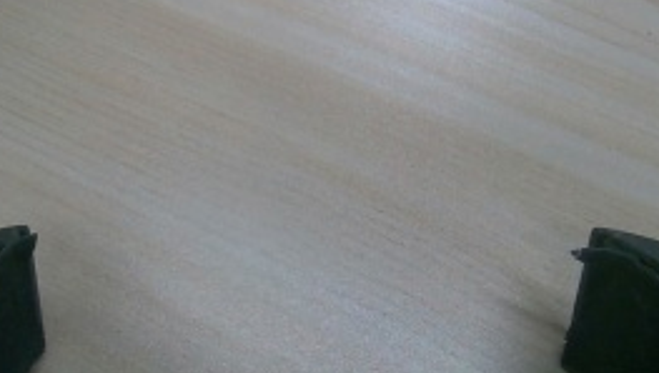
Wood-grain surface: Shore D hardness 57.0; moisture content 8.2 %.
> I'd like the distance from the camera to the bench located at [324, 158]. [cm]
Roughly 11.7 cm.
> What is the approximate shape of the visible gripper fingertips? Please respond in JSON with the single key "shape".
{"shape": "rectangular block"}
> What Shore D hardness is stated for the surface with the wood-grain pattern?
57.0 Shore D
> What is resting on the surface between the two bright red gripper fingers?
Nothing; the fingers are dark green.
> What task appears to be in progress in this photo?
No specific task is evident, as the open gripper is simply positioned over an empty wood-grain surface.
